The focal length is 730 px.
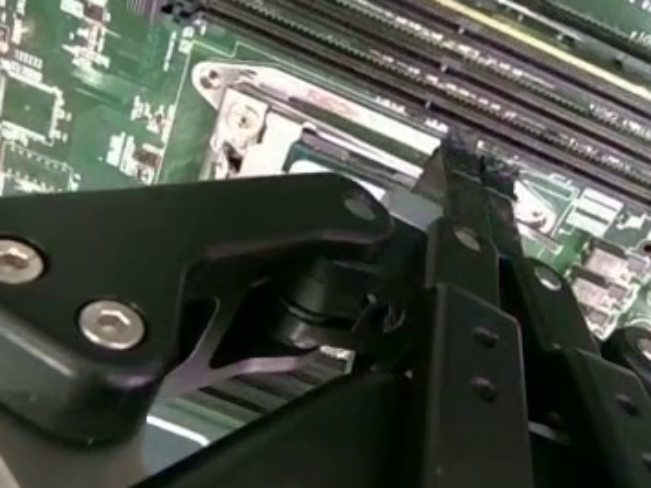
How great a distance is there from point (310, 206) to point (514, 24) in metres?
0.085

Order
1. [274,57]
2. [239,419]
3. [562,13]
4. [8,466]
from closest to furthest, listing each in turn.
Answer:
[8,466] → [562,13] → [274,57] → [239,419]

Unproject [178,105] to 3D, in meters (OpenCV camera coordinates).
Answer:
(-0.038, -0.037, 0.198)

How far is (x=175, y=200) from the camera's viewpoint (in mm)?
95

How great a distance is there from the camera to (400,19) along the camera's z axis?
0.563 ft

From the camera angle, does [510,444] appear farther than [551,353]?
No

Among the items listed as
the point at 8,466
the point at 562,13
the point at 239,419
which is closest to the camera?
the point at 8,466

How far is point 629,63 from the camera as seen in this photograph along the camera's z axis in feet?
0.512

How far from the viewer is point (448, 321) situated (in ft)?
0.293

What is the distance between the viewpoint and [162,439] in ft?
0.812

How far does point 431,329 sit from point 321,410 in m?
0.018

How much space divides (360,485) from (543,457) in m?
0.026

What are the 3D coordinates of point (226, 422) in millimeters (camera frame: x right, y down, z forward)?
(-33, 61, 253)

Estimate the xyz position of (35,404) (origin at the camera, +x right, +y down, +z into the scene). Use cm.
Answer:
(-2.7, 1.5, 7.2)

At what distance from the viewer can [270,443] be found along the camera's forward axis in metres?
0.073

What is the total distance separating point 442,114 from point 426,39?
19 millimetres

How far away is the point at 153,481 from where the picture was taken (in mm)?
66

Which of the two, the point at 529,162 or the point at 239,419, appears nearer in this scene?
the point at 529,162

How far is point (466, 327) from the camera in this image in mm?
90

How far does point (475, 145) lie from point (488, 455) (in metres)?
0.124

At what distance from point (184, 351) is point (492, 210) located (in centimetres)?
6.6

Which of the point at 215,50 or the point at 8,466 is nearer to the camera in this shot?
the point at 8,466

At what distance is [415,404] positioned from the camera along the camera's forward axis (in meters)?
0.079
